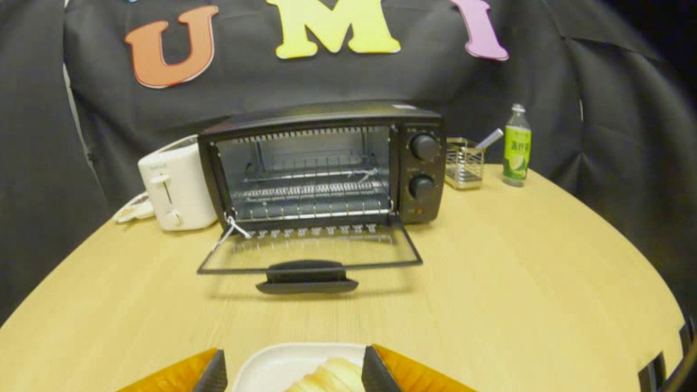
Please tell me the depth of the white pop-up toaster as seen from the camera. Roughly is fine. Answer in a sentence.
The white pop-up toaster is at a depth of 42cm.
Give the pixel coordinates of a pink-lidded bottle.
The camera can't see the pink-lidded bottle from here.
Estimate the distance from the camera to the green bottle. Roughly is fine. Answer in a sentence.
The camera is separated from the green bottle by 54cm.
